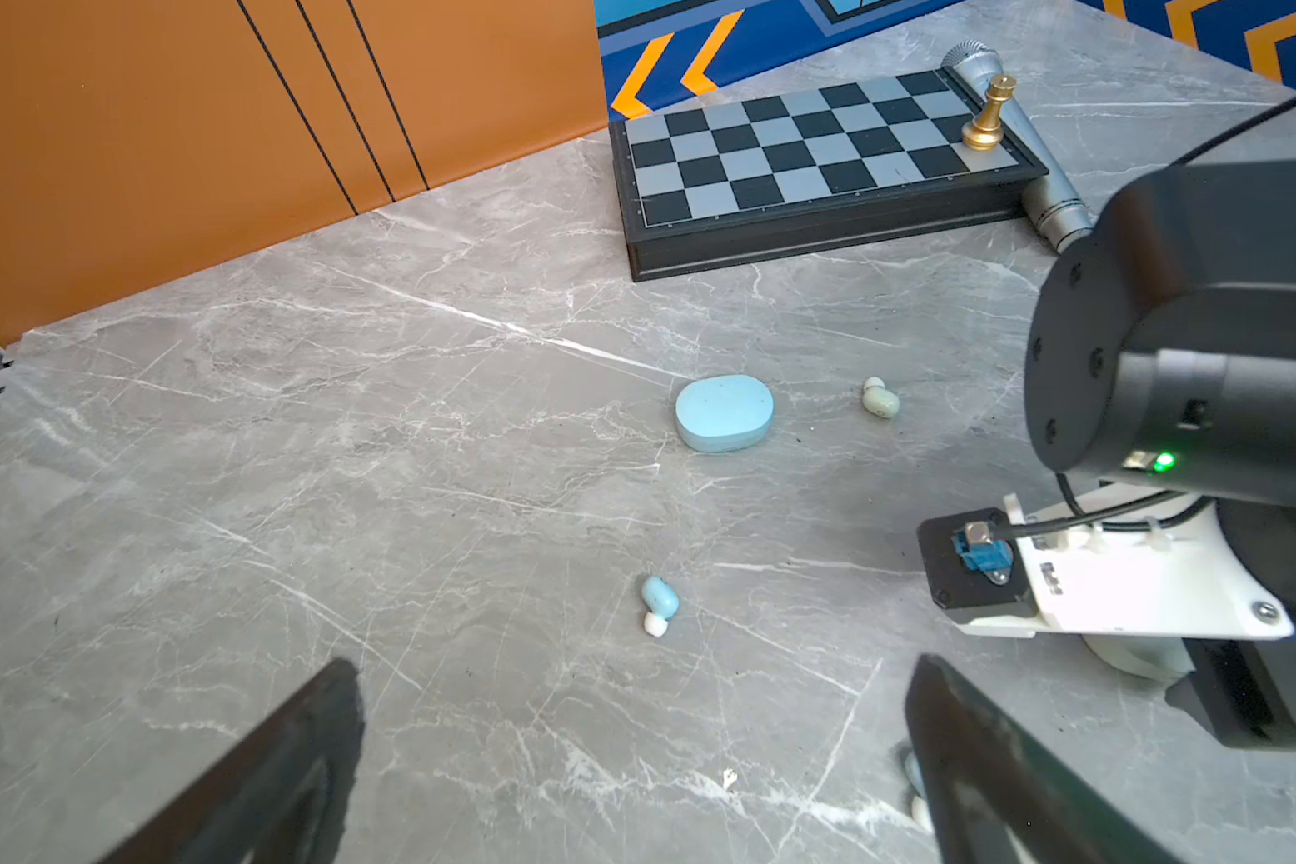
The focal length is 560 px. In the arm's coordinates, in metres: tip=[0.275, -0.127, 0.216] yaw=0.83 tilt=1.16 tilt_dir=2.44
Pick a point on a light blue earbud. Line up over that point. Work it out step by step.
Light blue earbud: at (658, 601)
Where the gripper would land: (669, 799)
Gap right in the picture ≈ -0.002 m
Gap up in the picture ≈ 0.077 m
Picture right, in the arm's axes = (cos(yaw), sin(yaw)) = (cos(0.83), sin(0.83)) = (0.675, 0.738)
Picture up, in the arm's axes = (-sin(yaw), cos(yaw)) = (-0.738, 0.675)
Move = gap right × picture right + gap up × picture up = -0.002 × (0.675, 0.738) + 0.077 × (-0.738, 0.675) = (-0.058, 0.050) m
New position = tip + move = (0.275, -0.127) + (-0.058, 0.050) = (0.217, -0.077) m
Length of the move = √((-0.058)² + 0.050²) = 0.077 m
Lined up to begin with (within 0.02 m)? 0.077 ≥ 0.02, so no
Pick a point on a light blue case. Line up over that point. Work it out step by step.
Light blue case: at (723, 411)
Where the gripper would land: (669, 799)
Gap right in the picture ≈ 0.041 m
Gap up in the picture ≈ 0.176 m
Picture right, in the arm's axes = (cos(yaw), sin(yaw)) = (cos(0.83), sin(0.83)) = (0.675, 0.738)
Picture up, in the arm's axes = (-sin(yaw), cos(yaw)) = (-0.738, 0.675)
Move = gap right × picture right + gap up × picture up = 0.041 × (0.675, 0.738) + 0.176 × (-0.738, 0.675) = (-0.102, 0.149) m
New position = tip + move = (0.275, -0.127) + (-0.102, 0.149) = (0.173, 0.022) m
Length of the move = √((-0.102)² + 0.149²) = 0.181 m
Lined up to begin with (within 0.02 m)? 0.181 ≥ 0.02, so no
